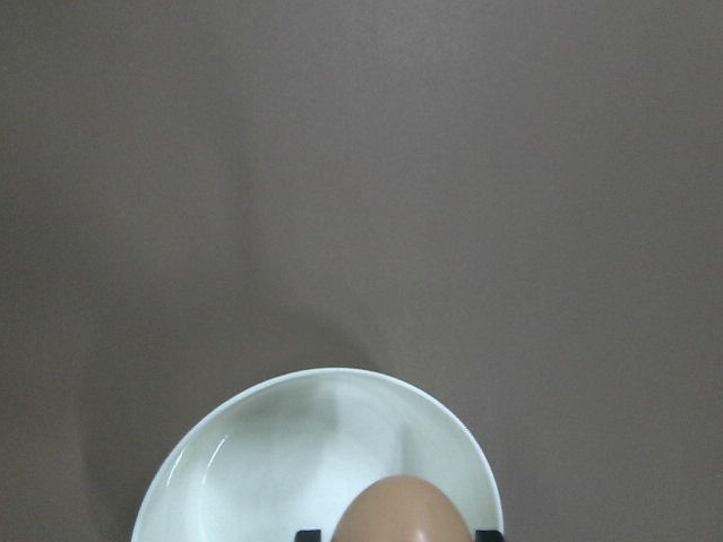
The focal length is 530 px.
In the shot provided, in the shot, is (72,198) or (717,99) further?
(717,99)

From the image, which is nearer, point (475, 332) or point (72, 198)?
point (72, 198)

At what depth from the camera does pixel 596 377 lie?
24.2 cm

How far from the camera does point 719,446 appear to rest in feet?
0.846

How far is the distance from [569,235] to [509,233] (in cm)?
3.0

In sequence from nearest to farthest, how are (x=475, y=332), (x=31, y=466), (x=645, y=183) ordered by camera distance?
(x=31, y=466) → (x=475, y=332) → (x=645, y=183)

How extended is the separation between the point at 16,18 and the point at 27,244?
0.082 metres

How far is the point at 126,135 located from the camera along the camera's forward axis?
19.8cm

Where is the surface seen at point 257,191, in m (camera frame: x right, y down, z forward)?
(-0.041, -0.031, 0.208)

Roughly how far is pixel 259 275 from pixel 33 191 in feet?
0.283

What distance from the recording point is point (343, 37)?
0.712 ft

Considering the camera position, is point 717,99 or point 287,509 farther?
point 717,99

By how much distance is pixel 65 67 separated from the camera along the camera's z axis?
7.61 inches

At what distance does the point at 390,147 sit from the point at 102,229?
4.62 inches

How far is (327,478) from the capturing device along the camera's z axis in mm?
208

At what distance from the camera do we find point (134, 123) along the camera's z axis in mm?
198

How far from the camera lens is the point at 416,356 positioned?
22.3cm

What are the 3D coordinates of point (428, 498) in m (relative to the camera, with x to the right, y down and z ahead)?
(0.020, 0.068, 0.158)

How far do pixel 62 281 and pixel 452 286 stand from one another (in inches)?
5.99

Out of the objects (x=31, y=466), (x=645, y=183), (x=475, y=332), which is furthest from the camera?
(x=645, y=183)

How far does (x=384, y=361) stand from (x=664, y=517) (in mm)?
161

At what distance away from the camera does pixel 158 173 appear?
20.0cm

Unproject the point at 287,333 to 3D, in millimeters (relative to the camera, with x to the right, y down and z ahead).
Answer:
(-29, 25, 210)
